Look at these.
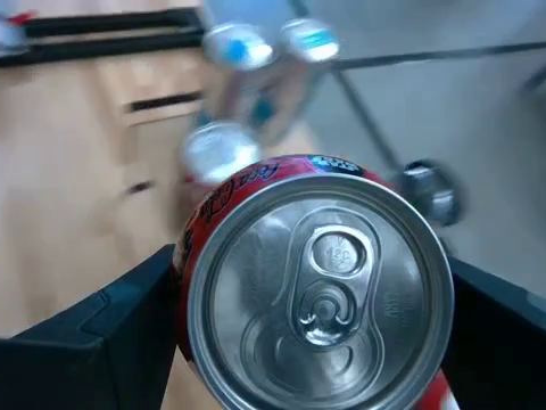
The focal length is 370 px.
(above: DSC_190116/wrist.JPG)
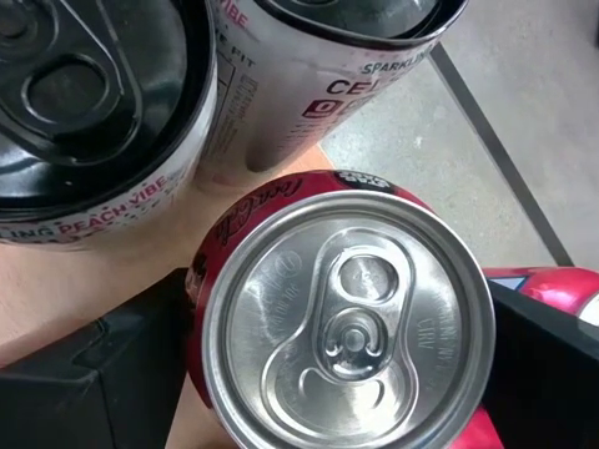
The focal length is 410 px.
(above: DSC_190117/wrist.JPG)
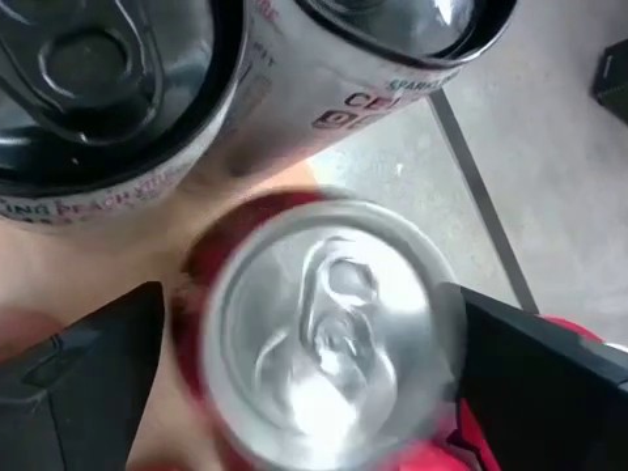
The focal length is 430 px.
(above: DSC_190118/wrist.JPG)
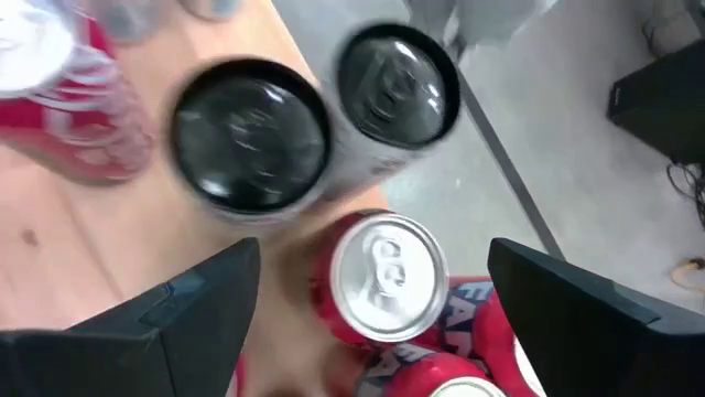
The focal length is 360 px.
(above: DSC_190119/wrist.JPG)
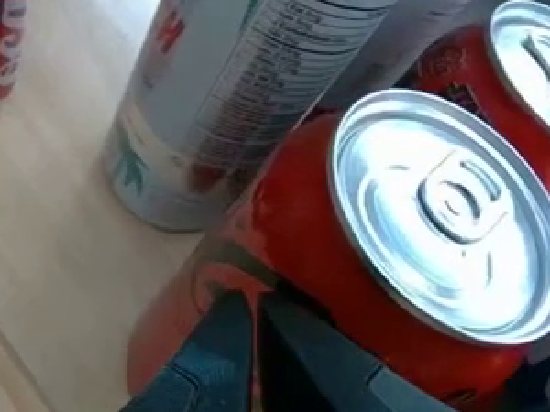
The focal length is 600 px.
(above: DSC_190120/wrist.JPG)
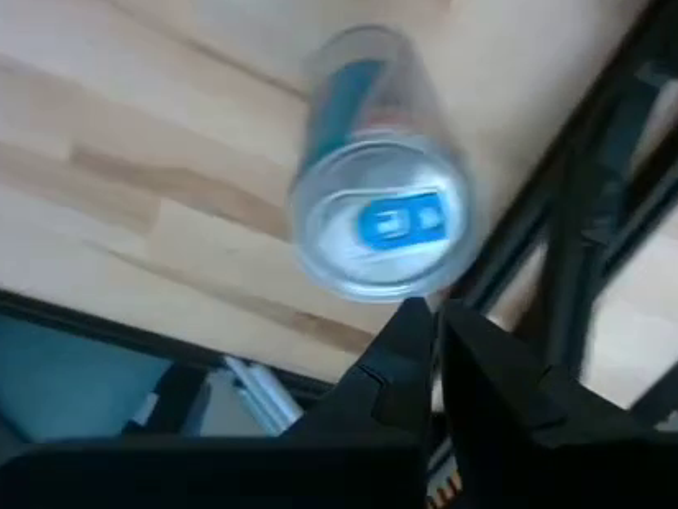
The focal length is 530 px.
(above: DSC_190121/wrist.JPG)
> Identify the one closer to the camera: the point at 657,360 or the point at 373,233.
The point at 373,233
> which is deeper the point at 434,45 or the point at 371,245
The point at 434,45
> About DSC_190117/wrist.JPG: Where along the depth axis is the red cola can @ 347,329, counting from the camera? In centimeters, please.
Approximately 7 centimeters
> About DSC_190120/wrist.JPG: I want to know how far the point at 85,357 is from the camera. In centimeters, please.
Approximately 19 centimeters
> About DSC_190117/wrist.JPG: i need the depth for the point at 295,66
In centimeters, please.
Approximately 8 centimeters
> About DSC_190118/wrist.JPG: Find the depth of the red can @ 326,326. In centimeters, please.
Approximately 8 centimeters
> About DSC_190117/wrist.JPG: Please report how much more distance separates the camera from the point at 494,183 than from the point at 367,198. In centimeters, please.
Approximately 145 centimeters
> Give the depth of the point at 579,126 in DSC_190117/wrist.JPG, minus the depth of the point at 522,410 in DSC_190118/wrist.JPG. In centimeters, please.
161 centimeters
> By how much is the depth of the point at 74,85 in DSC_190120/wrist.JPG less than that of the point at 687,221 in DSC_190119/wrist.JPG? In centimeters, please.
168 centimeters
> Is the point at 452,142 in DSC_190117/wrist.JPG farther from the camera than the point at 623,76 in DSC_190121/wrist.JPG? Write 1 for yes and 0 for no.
1
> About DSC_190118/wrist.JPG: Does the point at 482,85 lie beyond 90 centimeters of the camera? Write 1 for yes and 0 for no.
1
